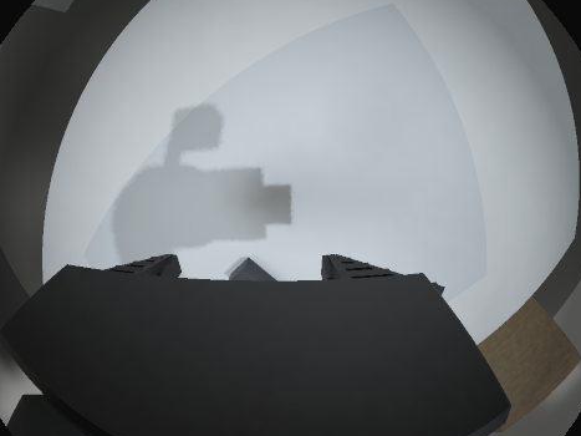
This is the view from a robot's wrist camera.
In the gripper's frame, point (268, 132) sits relative to its pointing line, up or down, at 0.06 m up.
Lining my fingers up with point (477, 211) takes a sideways move of 0.24 m to the right.
Centering the tool tip on point (190, 23) calls for a sideways translation of 0.07 m to the left.
Moving straight along its axis, the tool tip reaches the level of point (268, 132) after 0.10 m.
The vertical component of point (190, 23)'s offset from the gripper axis, in the wrist image, is 0.18 m up.
